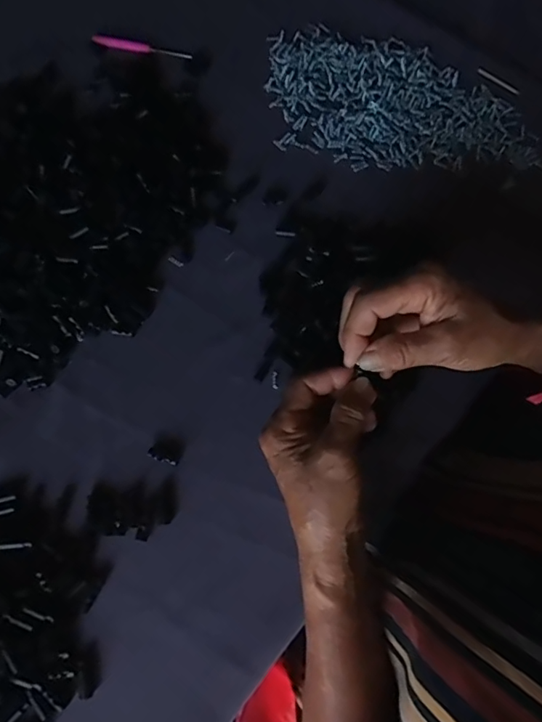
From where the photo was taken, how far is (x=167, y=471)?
15.45 inches

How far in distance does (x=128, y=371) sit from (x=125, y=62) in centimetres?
32.1

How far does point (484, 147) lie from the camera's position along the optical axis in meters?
0.476

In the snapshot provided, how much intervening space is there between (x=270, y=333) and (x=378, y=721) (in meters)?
0.272

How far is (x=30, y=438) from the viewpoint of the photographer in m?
0.406

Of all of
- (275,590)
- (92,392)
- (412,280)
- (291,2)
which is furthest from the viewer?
(291,2)

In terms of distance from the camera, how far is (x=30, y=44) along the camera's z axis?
1.712ft

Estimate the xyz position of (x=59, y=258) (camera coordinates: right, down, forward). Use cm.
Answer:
(-16.9, -8.2, 41.1)

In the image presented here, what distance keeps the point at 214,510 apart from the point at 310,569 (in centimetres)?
10.9

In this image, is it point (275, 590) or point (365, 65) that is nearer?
point (275, 590)

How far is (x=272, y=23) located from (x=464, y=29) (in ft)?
0.632

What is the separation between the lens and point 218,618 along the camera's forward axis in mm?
367

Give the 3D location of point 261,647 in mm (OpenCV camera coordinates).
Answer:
(-6, 203, 364)

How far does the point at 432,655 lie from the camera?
246 mm

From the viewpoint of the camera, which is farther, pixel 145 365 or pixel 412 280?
pixel 145 365

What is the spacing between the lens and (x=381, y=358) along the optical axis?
12.62 inches

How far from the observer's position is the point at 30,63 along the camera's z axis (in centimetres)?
51.5

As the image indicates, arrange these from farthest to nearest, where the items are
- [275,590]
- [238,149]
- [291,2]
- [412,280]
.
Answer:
[291,2] → [238,149] → [275,590] → [412,280]

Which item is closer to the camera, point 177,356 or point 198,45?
point 177,356

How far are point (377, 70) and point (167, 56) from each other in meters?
0.208

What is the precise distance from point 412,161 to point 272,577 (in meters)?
0.380

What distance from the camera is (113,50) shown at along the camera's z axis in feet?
1.700

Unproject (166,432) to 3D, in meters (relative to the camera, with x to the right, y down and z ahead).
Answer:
(-0.082, 0.056, 0.403)
